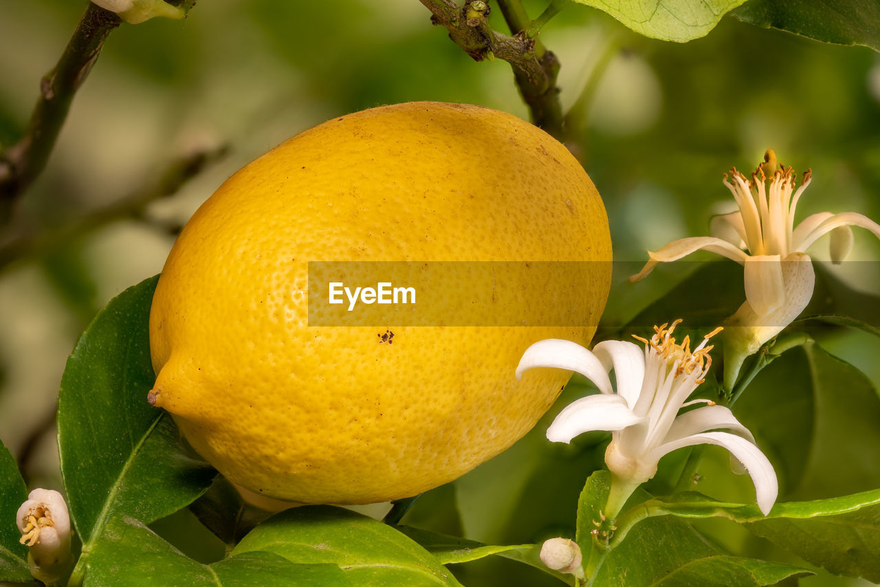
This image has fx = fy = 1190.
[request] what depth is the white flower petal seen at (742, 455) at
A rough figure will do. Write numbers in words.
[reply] Eighteen centimetres.
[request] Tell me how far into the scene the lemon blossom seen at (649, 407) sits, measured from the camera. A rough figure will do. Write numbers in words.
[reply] Nineteen centimetres.
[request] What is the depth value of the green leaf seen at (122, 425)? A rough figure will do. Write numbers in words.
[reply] Twenty centimetres.
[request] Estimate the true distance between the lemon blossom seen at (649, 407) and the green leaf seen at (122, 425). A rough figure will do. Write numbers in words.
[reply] Nine centimetres.
